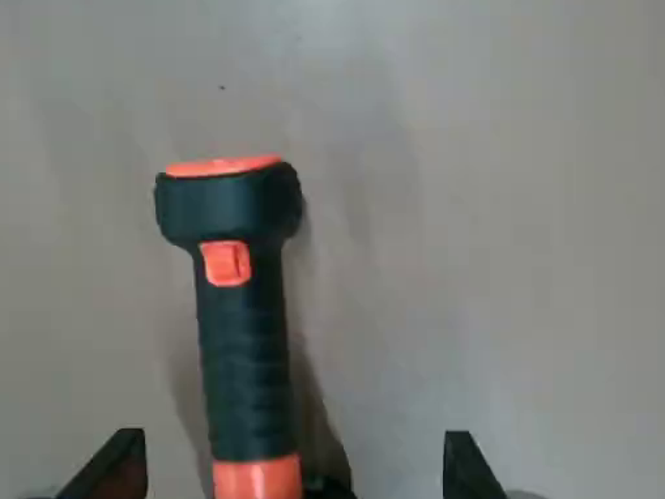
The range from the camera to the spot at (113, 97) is 22.4 cm.
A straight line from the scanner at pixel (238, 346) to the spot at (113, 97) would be 13.0 cm long.
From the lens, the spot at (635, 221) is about 22.6 cm away.
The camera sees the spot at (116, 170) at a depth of 22.7 cm.
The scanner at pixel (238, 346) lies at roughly 17.1 cm from the camera.
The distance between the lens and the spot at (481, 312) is 23.2 cm.
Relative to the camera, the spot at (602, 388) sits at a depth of 23.5 cm.
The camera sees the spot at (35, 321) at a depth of 23.6 cm.
